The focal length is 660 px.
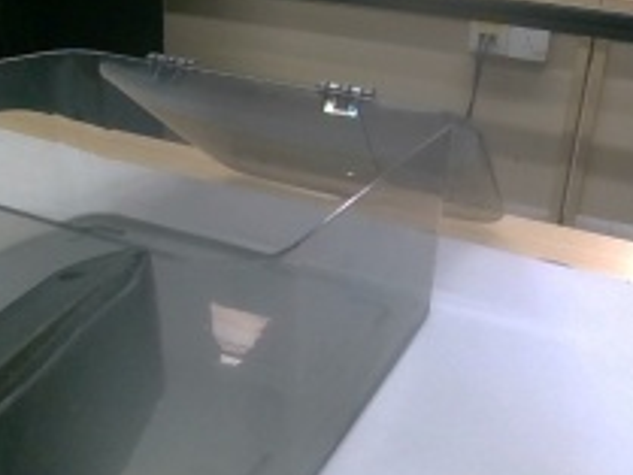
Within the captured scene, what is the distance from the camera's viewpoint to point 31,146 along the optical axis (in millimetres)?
382

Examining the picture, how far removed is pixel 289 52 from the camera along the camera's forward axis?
63.61 inches

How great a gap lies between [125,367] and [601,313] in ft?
0.946

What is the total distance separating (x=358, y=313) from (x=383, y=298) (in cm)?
2.2

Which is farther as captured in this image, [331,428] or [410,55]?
[410,55]

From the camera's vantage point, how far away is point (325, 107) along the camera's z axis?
1.081 ft

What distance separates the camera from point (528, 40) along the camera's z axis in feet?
4.367

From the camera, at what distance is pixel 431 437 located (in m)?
0.247

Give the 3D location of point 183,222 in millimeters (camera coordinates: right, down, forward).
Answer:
(-78, -9, 413)

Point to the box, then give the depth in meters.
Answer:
[313, 313], 0.191 meters

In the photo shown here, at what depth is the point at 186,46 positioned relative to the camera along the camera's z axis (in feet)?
5.704

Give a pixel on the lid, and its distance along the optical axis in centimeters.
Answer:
[313,140], 34.1 centimeters

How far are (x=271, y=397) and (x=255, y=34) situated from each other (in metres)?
1.544

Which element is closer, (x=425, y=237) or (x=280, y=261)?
(x=280, y=261)

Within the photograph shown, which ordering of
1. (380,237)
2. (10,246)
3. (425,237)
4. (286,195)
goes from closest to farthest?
(10,246) < (380,237) < (425,237) < (286,195)

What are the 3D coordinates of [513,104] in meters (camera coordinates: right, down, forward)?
(0.439, -0.298, 1.414)

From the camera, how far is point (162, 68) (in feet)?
1.204

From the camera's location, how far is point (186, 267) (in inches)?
6.90

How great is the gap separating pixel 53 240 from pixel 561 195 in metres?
1.426
